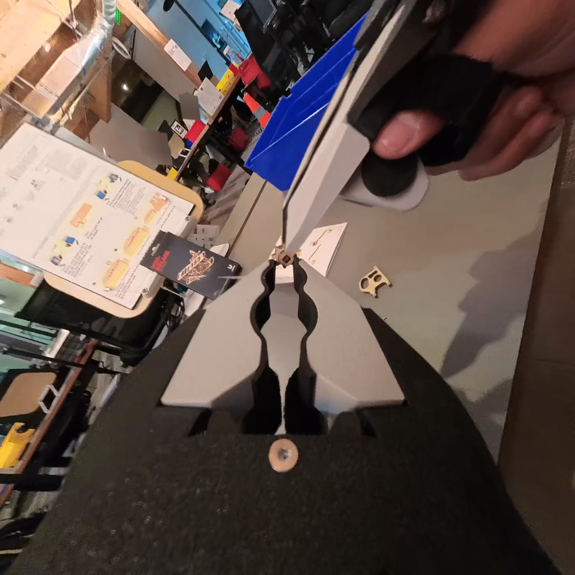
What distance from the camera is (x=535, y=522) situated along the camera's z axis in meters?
0.124

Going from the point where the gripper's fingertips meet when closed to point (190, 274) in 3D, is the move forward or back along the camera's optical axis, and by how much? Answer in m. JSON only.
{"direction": "forward", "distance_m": 0.366}

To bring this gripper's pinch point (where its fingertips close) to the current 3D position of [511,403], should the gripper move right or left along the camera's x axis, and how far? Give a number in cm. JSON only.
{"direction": "right", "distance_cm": 13.8}

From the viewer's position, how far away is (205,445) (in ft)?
0.168

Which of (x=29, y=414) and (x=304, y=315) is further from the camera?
(x=29, y=414)

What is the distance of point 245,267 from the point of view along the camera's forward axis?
533 millimetres

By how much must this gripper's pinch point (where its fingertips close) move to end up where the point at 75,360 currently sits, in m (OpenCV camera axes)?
(-1.685, 0.595, 1.769)

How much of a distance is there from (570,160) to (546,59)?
5.82 inches

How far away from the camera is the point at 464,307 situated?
0.190 meters

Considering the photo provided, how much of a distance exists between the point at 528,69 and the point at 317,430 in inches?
10.53

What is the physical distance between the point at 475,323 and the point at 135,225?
65.1 cm

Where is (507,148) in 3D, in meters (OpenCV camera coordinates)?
(0.112, -0.071, 0.123)

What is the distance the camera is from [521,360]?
0.154 metres

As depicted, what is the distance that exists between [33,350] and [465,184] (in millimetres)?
2229

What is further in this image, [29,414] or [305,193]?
[29,414]

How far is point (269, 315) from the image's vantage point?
4.60 inches

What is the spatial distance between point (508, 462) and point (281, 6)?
383.3 cm

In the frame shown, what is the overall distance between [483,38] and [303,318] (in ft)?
0.403

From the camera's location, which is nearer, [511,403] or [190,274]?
[511,403]

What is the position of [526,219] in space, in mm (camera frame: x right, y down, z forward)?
(184, -52, 186)

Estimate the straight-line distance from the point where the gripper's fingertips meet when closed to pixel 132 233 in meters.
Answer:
0.555

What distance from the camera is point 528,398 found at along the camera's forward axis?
0.474 ft

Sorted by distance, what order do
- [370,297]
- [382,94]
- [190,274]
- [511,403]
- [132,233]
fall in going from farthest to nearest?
[132,233] > [190,274] > [370,297] > [511,403] > [382,94]

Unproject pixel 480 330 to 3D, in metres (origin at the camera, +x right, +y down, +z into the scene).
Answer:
(0.140, 0.031, 0.176)

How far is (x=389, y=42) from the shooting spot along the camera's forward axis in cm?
8.1

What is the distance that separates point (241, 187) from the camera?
3.474 m

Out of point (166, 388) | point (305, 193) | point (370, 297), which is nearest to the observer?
point (166, 388)
